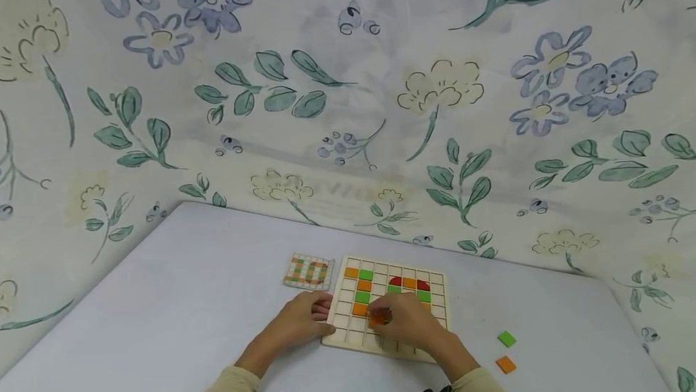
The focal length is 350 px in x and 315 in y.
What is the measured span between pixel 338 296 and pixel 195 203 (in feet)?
1.323

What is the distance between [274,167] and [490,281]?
520mm

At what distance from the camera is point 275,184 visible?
73.0cm

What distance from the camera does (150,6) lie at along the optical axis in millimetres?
506

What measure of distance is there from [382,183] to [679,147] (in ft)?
1.623

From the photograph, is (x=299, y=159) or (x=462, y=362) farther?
(x=299, y=159)

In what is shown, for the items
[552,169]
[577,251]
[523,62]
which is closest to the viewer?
[523,62]

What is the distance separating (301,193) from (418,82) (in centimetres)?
34.1

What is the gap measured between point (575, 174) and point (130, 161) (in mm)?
788

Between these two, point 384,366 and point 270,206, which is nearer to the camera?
point 384,366

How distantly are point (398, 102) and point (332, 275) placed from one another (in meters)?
0.373

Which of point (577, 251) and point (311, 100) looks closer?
point (311, 100)

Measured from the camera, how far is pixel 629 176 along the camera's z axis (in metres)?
0.569

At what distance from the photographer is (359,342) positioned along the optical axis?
563 mm

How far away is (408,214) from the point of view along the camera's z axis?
0.724 meters

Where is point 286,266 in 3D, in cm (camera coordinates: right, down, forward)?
(-11.6, 15.1, 67.5)

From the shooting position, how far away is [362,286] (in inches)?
25.81

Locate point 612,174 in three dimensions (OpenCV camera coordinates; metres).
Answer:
(0.469, -0.043, 0.578)

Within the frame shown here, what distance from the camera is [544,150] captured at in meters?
0.588

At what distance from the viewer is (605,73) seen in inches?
19.67

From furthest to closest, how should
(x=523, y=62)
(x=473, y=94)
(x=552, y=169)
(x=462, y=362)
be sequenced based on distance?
(x=552, y=169)
(x=473, y=94)
(x=523, y=62)
(x=462, y=362)

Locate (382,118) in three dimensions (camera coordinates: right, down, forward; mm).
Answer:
(59, -146, 597)

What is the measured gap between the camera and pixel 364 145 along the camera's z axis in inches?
25.01
